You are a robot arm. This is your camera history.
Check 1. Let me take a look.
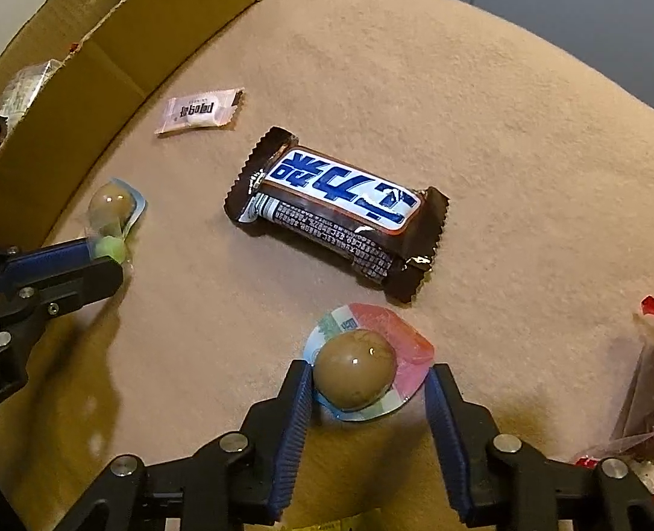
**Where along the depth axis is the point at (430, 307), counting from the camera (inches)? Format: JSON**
{"answer_in": 4.9}

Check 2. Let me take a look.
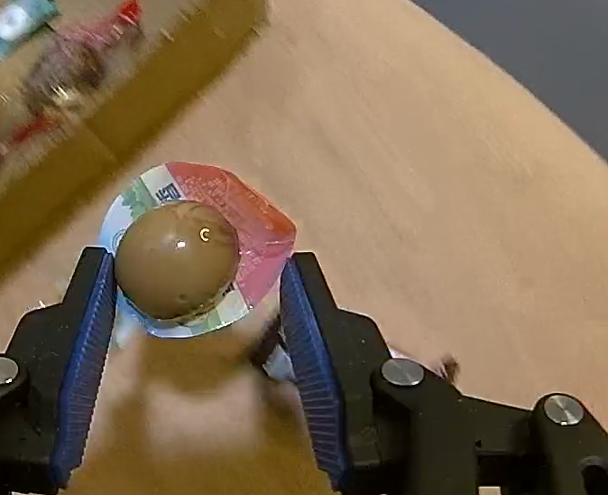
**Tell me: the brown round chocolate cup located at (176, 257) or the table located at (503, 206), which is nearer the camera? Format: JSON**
{"answer": "brown round chocolate cup"}

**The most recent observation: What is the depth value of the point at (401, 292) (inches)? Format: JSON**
{"answer_in": 9.1}

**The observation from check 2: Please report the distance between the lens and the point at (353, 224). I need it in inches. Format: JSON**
{"answer_in": 9.2}

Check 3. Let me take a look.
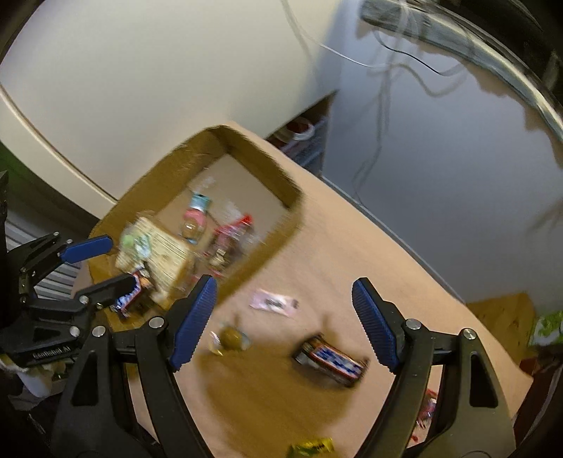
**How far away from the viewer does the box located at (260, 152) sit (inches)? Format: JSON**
{"answer_in": 9.0}

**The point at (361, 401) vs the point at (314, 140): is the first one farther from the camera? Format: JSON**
{"answer": false}

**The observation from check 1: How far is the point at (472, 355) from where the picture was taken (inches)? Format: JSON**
{"answer_in": 4.6}

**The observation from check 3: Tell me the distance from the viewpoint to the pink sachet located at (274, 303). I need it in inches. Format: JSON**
{"answer_in": 8.7}

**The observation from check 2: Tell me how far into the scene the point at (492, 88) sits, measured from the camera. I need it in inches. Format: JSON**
{"answer_in": 9.7}

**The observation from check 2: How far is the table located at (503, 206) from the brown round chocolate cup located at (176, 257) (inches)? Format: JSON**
{"answer_in": 6.7}

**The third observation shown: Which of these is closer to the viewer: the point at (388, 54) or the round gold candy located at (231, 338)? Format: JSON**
{"answer": "round gold candy located at (231, 338)"}

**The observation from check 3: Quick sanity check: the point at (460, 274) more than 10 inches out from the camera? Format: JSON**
{"answer": true}

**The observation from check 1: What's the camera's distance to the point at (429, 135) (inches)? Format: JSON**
{"answer_in": 5.4}

